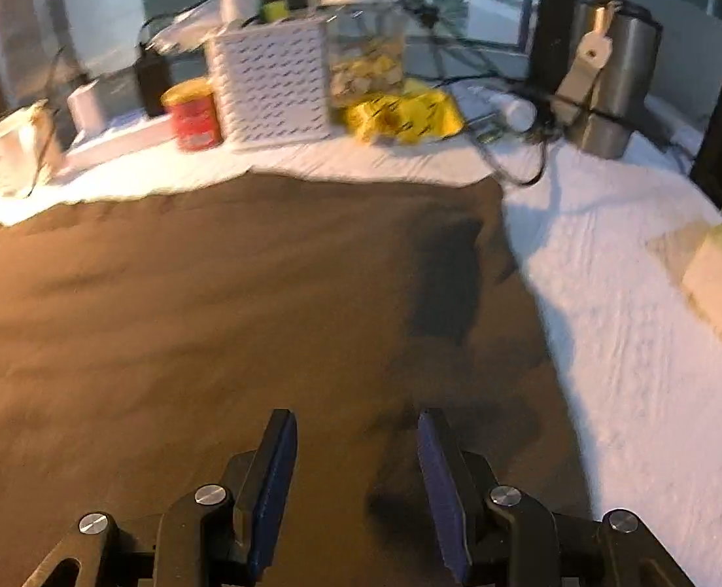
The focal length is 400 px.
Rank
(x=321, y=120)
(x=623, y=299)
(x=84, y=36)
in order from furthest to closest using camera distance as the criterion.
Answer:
(x=84, y=36) → (x=321, y=120) → (x=623, y=299)

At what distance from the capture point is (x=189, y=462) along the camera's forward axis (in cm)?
14.5

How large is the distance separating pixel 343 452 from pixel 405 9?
0.328m

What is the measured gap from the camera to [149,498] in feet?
0.437

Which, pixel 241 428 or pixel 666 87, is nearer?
pixel 241 428

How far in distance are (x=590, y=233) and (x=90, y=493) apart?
0.333 meters

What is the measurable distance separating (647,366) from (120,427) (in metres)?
0.269

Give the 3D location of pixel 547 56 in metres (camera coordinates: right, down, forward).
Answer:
(0.239, -0.308, 0.416)

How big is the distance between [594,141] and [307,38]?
0.911 feet

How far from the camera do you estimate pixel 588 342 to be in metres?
0.189

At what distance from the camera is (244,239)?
231 mm

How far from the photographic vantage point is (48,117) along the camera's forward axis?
30.8 centimetres

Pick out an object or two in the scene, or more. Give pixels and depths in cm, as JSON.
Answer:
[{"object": "steel flask", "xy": [613, 74], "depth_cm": 26.7}]

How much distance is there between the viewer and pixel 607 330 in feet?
0.637

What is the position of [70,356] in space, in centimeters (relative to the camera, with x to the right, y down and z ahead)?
(-16.4, 3.3, 18.3)

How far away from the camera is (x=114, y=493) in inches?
5.23

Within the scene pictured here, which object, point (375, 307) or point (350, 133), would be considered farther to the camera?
point (350, 133)

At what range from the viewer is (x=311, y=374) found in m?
0.167
